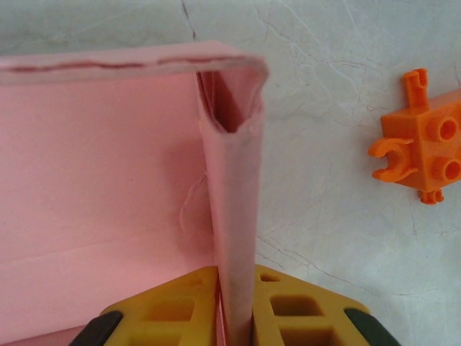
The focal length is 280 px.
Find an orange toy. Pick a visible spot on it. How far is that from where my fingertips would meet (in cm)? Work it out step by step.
Where the fingertips would meet: at (231, 280), depth ≈ 9.3 cm
Orange toy: at (420, 143), depth ≈ 10.6 cm
Forward = object depth − fingertip depth = 10.6 − 9.3 = 1.3 cm
Right of the fingertips ≈ 7.2 cm
Down from the fingertips ≈ -4.6 cm
Total distance = √(forward² + right² + down²) = √(1.3² + 7.2² + (-4.6)²) = 8.6 cm
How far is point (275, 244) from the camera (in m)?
0.12
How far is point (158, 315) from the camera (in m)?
0.07
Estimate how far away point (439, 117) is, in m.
0.10
